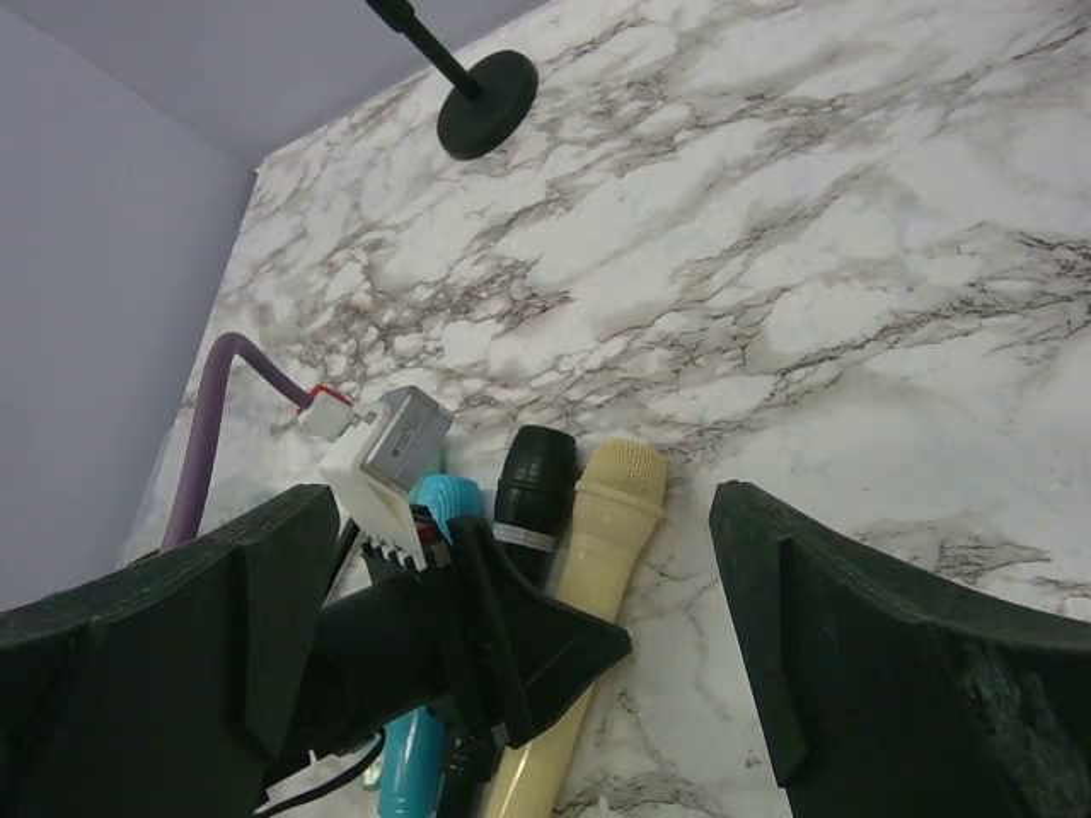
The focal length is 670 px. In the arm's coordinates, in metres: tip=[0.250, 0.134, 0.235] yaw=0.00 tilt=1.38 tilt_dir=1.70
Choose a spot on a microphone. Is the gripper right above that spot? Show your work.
Microphone: at (623, 486)
Where the gripper would land: (808, 629)
Gap right in the picture: about -0.077 m
Gap up in the picture: about 0.079 m
Picture right, in the arm's axes = (cos(yaw), sin(yaw)) = (cos(0.00), sin(0.00)) = (1.000, 0.000)
Picture up, in the arm's axes = (-sin(yaw), cos(yaw)) = (0.000, 1.000)
Move = gap right * picture right + gap up * picture up = -0.077 * (1.000, 0.000) + 0.079 * (0.000, 1.000) = (-0.077, 0.079) m
New position = tip + move = (0.250, 0.134) + (-0.077, 0.079) = (0.173, 0.213) m
Length of the move = sqrt((-0.077)^2 + 0.079^2) = 0.110 m
Lined up (within 0.02 m)? 0.110 >= 0.02, so no
